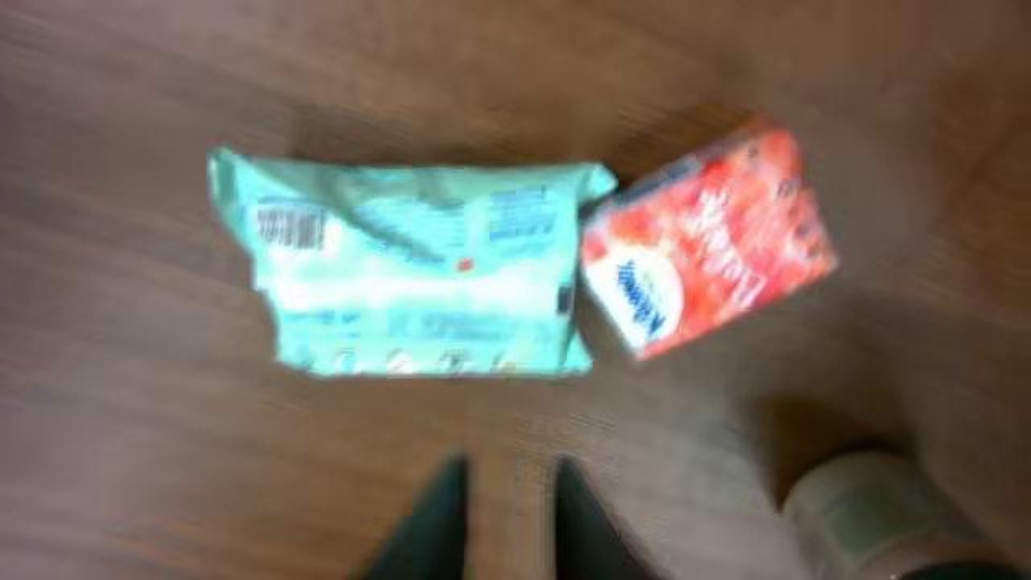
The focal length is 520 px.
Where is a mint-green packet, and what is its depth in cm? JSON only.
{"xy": [416, 261], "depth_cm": 16.1}
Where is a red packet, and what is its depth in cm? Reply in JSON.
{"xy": [709, 239], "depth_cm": 16.6}
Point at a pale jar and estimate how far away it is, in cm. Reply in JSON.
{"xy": [862, 516], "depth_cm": 20.8}
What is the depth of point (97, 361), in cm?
21.9
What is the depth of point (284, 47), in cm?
16.9
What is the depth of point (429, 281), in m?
0.16
